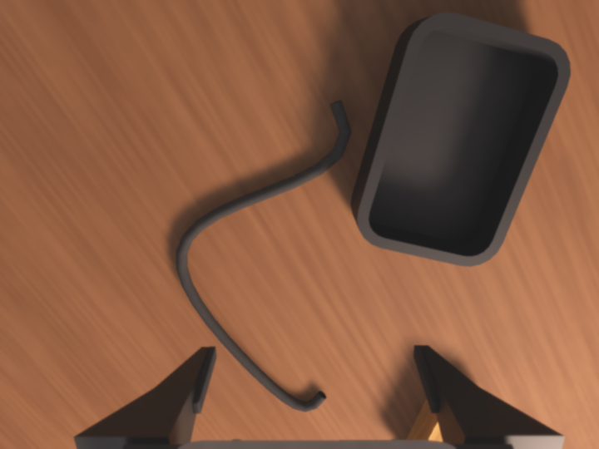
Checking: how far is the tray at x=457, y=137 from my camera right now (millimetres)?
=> 223 mm
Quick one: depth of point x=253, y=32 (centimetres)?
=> 20.9 cm
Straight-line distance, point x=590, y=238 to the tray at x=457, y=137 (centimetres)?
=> 9.4 cm
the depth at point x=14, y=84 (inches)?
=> 8.4 in
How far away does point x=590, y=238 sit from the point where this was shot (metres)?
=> 0.245 m
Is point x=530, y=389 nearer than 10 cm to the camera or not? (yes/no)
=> no
